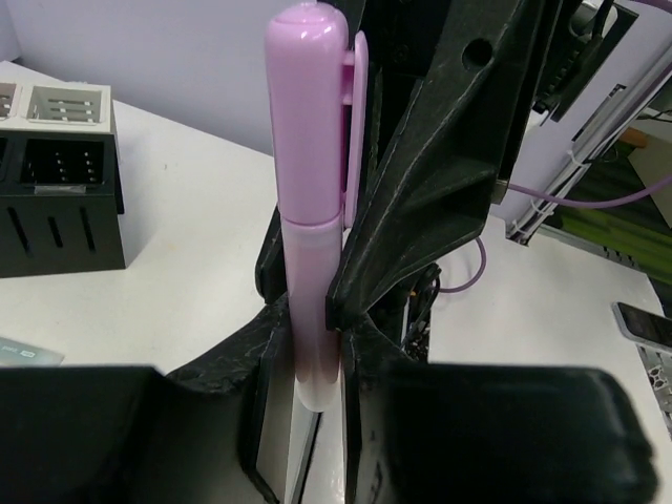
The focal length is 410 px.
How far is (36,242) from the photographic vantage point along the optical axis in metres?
0.446

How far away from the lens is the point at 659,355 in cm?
69.5

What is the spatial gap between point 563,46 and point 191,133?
0.653m

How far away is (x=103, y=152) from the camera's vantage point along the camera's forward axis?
19.36 inches

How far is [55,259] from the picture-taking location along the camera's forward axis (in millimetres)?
474

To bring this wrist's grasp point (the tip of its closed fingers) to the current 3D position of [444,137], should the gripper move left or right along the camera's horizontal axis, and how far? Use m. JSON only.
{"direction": "right", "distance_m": 0.035}

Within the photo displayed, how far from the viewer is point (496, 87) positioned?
0.407 ft

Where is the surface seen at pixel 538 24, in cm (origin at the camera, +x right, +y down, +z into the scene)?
(5.7, -6.5, 11.6)

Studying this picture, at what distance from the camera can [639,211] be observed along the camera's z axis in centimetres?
285.5

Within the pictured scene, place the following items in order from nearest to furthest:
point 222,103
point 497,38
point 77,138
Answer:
point 497,38 → point 77,138 → point 222,103

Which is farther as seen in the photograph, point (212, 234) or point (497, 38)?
point (212, 234)

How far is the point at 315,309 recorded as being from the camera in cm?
11.4

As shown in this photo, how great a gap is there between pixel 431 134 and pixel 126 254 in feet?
1.729

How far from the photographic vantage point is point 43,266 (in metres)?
0.476

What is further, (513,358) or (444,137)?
(513,358)

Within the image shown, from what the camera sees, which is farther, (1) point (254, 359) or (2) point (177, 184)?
(2) point (177, 184)

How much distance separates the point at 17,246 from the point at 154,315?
16.1 cm

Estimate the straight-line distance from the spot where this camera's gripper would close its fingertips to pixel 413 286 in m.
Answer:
0.400

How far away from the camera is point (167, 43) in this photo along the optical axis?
69.3cm

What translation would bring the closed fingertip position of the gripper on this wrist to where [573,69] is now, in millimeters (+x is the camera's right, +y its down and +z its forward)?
(146, -126, 90)

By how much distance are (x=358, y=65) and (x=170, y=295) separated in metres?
0.498

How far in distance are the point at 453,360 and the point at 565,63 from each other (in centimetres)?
43.1

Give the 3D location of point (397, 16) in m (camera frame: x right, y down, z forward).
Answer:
(0.021, -0.080, 0.137)

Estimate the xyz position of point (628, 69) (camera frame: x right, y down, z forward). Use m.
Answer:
(0.421, -0.268, 0.587)

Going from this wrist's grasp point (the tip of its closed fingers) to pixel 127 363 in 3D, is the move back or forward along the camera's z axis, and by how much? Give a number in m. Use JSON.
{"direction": "forward", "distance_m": 0.300}

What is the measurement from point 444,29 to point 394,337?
0.483m

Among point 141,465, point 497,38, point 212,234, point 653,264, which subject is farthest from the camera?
point 653,264
